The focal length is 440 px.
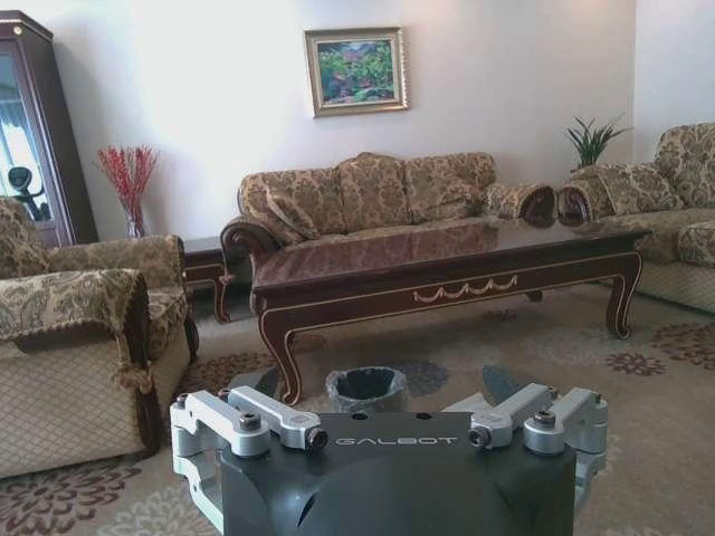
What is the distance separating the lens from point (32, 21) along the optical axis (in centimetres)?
284.5

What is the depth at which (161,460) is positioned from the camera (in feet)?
4.910

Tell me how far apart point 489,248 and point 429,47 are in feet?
8.303

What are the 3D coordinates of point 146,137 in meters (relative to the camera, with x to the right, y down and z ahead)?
(-1.633, -1.052, 3.366)

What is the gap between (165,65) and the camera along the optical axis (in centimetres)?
329.9

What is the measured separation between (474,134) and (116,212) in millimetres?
3024

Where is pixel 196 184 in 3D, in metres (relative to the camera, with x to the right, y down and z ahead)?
(-1.300, -0.716, 3.500)

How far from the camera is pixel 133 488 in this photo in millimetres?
1362

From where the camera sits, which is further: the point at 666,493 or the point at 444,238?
the point at 444,238

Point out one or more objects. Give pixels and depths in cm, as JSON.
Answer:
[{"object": "bin", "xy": [368, 389], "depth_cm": 141.2}]

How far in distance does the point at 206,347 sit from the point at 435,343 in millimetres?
1301

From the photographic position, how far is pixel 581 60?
3911mm

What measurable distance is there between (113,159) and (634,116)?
14.749ft

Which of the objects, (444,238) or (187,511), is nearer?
(187,511)

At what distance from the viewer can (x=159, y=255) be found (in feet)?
7.062

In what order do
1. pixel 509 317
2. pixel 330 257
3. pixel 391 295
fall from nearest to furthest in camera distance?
1. pixel 391 295
2. pixel 330 257
3. pixel 509 317

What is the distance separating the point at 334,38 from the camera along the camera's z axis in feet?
11.400

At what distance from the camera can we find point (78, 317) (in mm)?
1205
